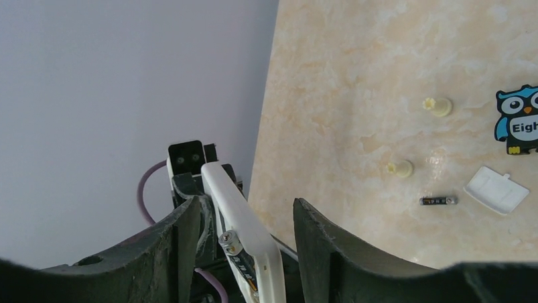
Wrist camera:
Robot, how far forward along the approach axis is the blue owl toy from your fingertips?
13.9 centimetres

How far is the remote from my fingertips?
1.5 centimetres

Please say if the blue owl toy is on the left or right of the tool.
Right

